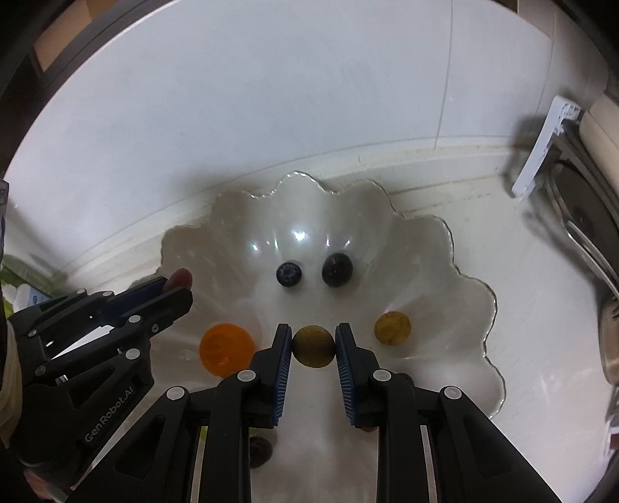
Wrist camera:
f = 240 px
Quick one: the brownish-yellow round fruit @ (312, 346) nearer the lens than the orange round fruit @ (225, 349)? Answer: Yep
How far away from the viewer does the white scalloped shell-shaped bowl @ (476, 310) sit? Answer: ~12.7 centimeters
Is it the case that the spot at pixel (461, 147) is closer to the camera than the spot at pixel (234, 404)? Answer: Nope
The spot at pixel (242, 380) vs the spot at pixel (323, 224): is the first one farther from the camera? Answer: Nope
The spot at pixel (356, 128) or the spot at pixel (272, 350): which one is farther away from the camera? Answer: The spot at pixel (356, 128)
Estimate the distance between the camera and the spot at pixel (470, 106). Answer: ~17.3 centimeters
